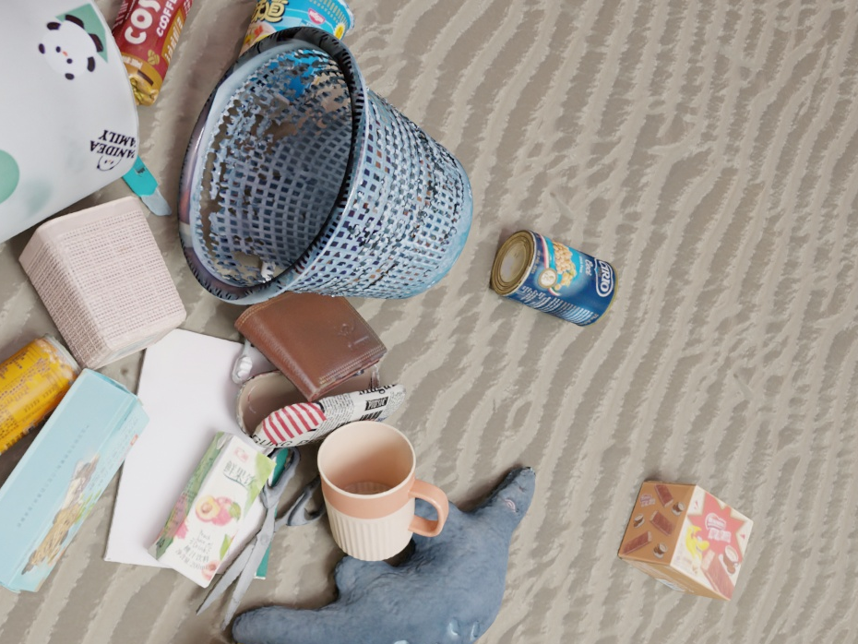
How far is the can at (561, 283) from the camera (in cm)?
89.7
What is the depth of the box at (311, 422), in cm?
76.9
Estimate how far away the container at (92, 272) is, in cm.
69.6
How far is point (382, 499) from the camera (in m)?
0.714
